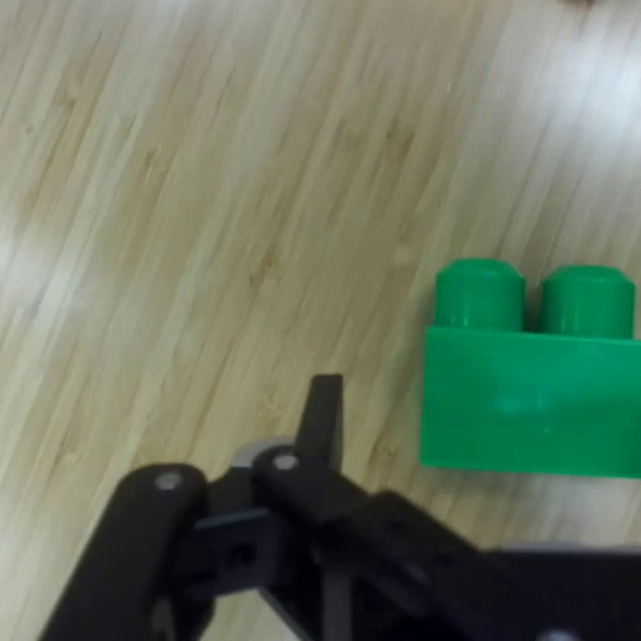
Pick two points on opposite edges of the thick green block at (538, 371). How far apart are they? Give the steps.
True size ≈ 5.3 cm
Edge pixels: (534, 472), (543, 284)
Apparent size = sqrt((543 - 534)^2 + (472 - 284)^2) = 188 px
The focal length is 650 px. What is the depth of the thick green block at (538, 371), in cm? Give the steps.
Depth = focal length * true size / apparent size = 650 * 5.3 / 188 = 18.3 cm
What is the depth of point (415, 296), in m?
0.209
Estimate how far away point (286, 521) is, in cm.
10.6
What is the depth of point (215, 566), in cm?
11.2
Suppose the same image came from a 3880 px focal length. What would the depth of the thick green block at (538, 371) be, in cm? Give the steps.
Depth = focal length * true size / apparent size = 3880 * 5.3 / 188 = 109.4 cm
